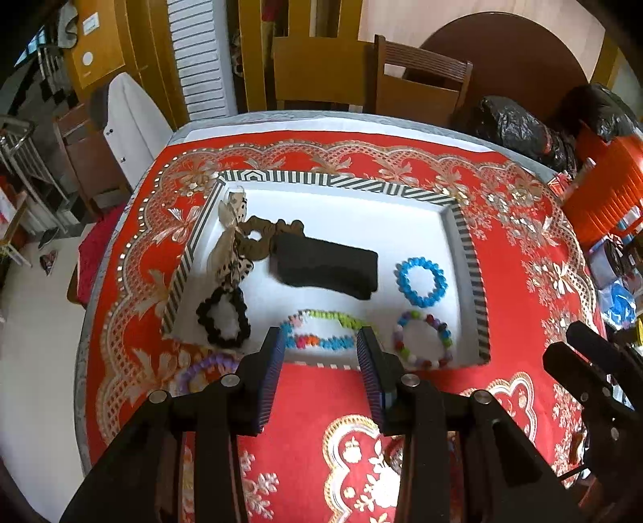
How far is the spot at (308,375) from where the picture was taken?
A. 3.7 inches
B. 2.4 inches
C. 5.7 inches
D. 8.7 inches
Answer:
D
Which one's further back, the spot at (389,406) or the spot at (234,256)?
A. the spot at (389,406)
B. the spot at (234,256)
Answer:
B
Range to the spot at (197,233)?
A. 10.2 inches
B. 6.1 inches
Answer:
A
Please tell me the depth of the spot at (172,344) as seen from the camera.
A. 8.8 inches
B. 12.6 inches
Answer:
A
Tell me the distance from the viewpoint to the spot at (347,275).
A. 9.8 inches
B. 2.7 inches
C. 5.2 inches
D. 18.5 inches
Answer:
A
